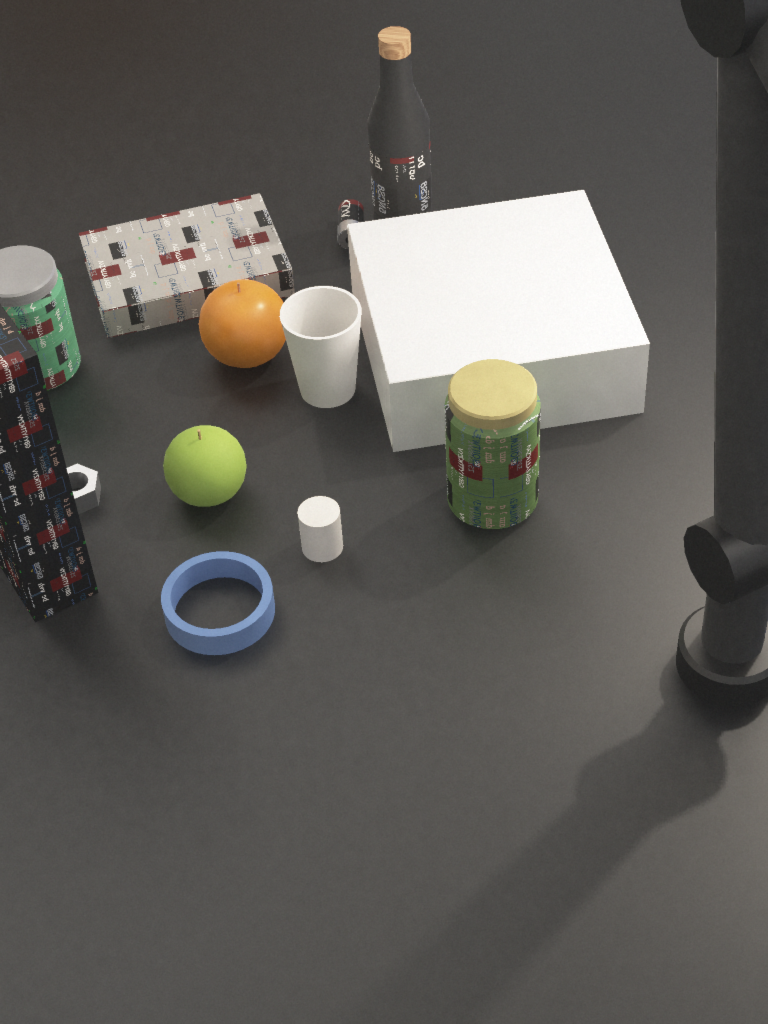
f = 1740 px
estimated 3D distance, the bottle seen at (398, 134) to the surface at (625, 712) (meters): 0.6
depth reading for the surface at (714, 35) (meters): 1.0
viewer distance to the cylinder seen at (320, 529) (meters): 1.4
the bottle seen at (398, 134) distance to camera (meters): 1.7
range to the jar seen at (40, 310) (meters): 1.6
the cup seen at (327, 356) depth from viewpoint (meters): 1.5
